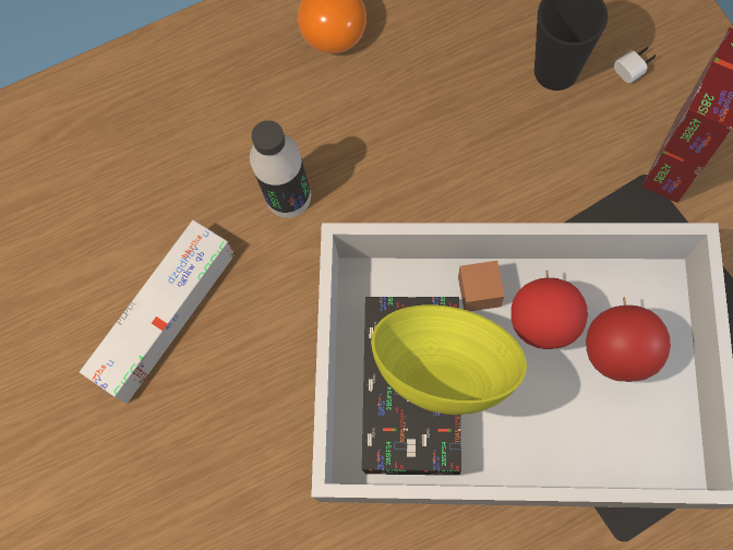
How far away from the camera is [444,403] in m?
0.739

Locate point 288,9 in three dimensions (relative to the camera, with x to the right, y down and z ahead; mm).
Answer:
(-91, -309, 1032)

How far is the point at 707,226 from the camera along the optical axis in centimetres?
84.7

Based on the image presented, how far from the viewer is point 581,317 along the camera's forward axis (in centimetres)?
83.9

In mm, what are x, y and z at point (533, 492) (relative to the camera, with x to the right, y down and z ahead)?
(147, 191, 780)

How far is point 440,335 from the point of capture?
2.803 ft

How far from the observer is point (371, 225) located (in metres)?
0.864

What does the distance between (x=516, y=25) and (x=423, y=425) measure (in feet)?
1.558

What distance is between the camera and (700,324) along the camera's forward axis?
862mm

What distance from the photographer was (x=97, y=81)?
39.98 inches

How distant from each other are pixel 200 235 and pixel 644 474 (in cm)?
49.7

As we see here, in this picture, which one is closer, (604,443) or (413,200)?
(604,443)

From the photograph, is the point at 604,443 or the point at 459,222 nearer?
the point at 604,443

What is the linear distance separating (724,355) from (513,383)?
198 millimetres

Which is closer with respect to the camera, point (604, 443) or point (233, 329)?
point (604, 443)

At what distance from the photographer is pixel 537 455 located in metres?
0.860

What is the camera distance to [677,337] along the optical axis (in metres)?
0.888

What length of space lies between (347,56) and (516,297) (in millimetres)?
352

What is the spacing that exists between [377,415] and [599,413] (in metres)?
0.219

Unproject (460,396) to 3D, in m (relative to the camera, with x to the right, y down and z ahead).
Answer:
(0.085, 0.110, 0.804)

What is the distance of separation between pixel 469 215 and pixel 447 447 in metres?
0.255
